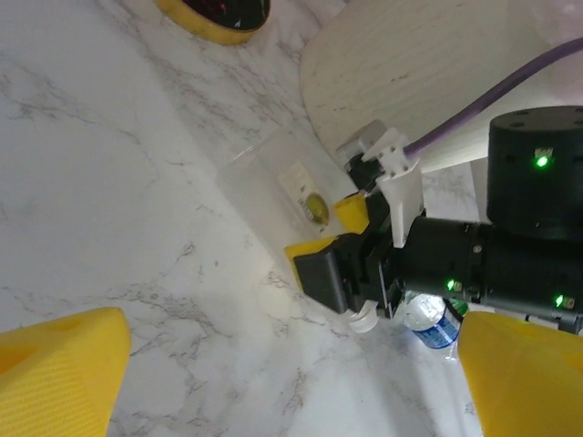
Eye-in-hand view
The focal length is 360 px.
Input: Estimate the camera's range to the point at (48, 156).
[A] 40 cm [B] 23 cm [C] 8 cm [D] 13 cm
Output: B
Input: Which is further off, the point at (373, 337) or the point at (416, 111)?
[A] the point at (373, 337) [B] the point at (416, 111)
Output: A
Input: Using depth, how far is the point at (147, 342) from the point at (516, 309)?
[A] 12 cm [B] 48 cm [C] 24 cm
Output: C
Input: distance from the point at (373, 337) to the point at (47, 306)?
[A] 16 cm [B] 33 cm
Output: B
